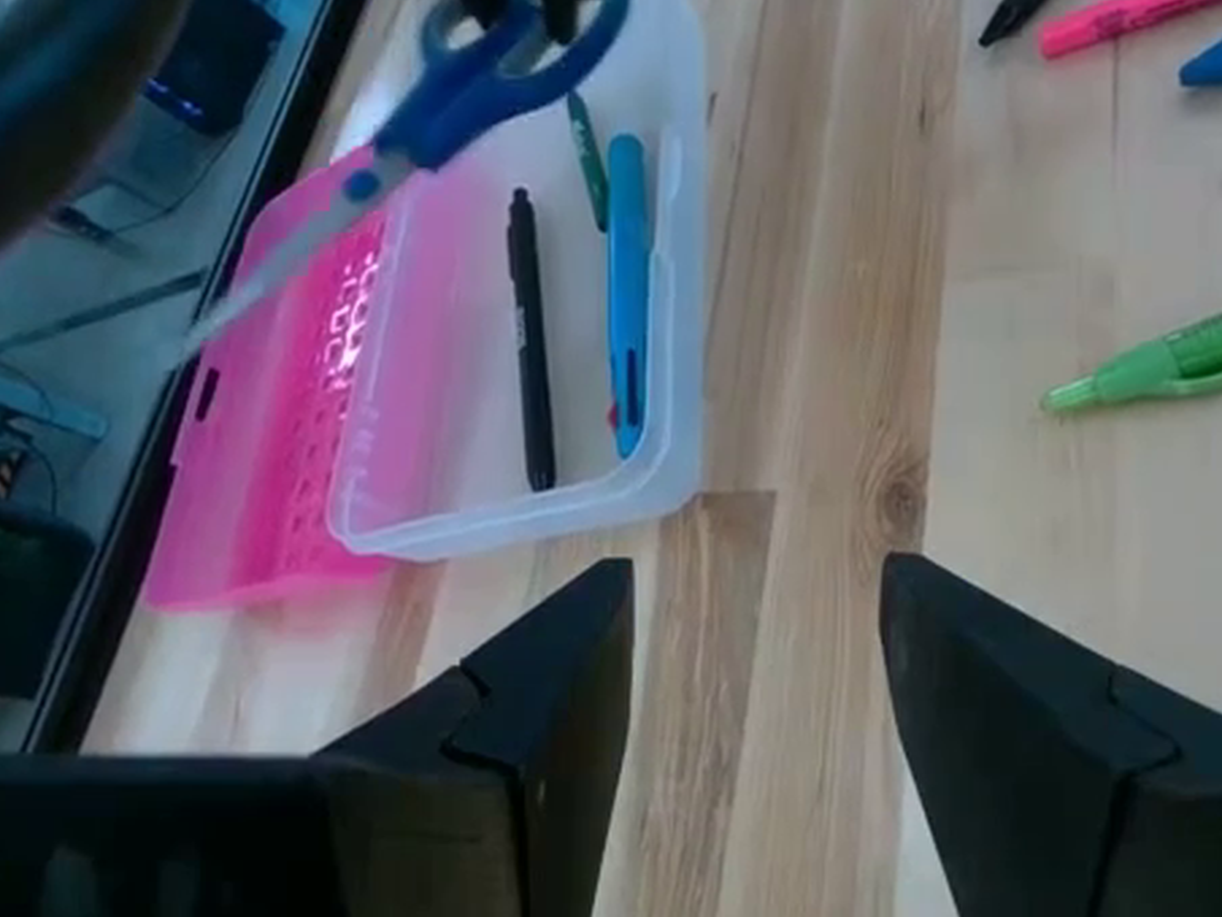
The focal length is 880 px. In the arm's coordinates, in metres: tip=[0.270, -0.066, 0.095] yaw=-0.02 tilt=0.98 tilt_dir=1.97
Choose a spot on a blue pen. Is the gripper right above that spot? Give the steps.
Blue pen: at (631, 231)
Where the gripper would land: (987, 743)
Offset right in the image: about -0.088 m
Offset up in the image: about 0.178 m
Image right, in the arm's axes = (cos(yaw), sin(yaw)) = (cos(-0.02), sin(-0.02)) = (1.000, -0.020)
Image up, in the arm's axes = (-sin(yaw), cos(yaw)) = (0.020, 1.000)
Move = offset right * image right + offset up * image up = -0.088 * (1.000, -0.020) + 0.178 * (0.020, 1.000) = (-0.084, 0.180) m
Goal = tip + move = (0.270, -0.066) + (-0.084, 0.180) = (0.186, 0.114) m
Length of the move = sqrt((-0.084)^2 + 0.180^2) = 0.199 m
Lined up (within 0.02 m)? 0.199 >= 0.02, so no
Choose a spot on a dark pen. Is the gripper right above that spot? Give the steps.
Dark pen: at (1034, 1)
Where the gripper would land: (987, 743)
Offset right in the image: about 0.053 m
Offset up in the image: about 0.202 m
Image right, in the arm's axes = (cos(yaw), sin(yaw)) = (cos(-0.02), sin(-0.02)) = (1.000, -0.020)
Image up, in the arm's axes = (-sin(yaw), cos(yaw)) = (0.020, 1.000)
Move = offset right * image right + offset up * image up = 0.053 * (1.000, -0.020) + 0.202 * (0.020, 1.000) = (0.057, 0.201) m
Goal = tip + move = (0.270, -0.066) + (0.057, 0.201) = (0.327, 0.135) m
Length of the move = sqrt(0.057^2 + 0.201^2) = 0.209 m
Lined up (within 0.02 m)? 0.209 >= 0.02, so no
